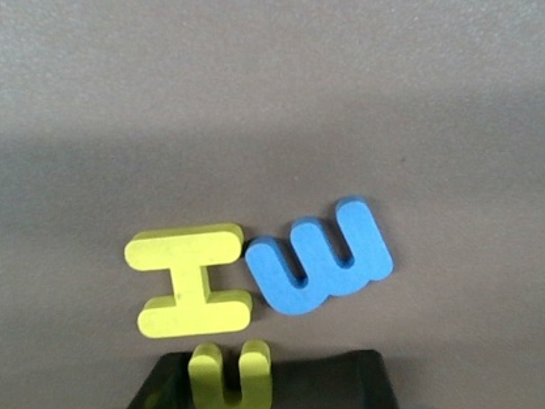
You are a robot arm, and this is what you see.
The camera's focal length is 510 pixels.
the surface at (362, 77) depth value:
13.4 cm
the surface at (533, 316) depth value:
14.7 cm
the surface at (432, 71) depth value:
13.3 cm
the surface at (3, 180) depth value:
14.7 cm
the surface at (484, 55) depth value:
13.1 cm
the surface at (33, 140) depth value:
14.4 cm
